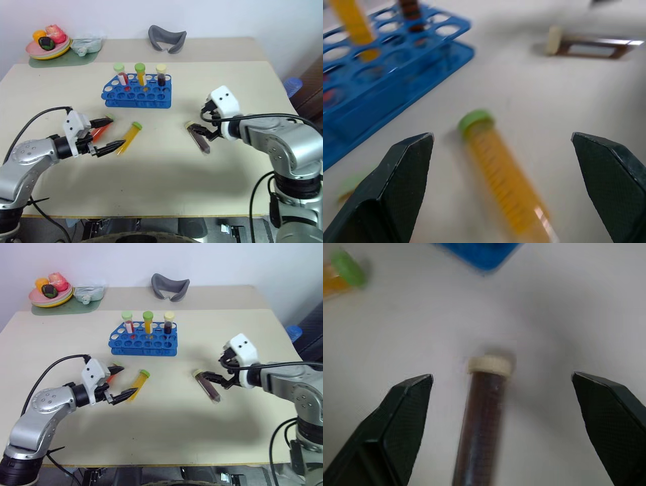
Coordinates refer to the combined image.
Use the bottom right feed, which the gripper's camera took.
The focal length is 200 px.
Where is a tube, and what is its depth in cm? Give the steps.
Location: (484, 414)
Edge pixels: (463, 418), (500, 423)
Size in the image = sqrt((500 - 463)^2 + (423 - 418)^2) = 37 px
Actual size ≈ 3.0 cm
Distance = focal length * actual size / size in the image = 200 * 3.0 / 37 = 16.2 cm
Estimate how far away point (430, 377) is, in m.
0.101
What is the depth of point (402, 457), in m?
0.066
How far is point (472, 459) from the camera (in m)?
0.145
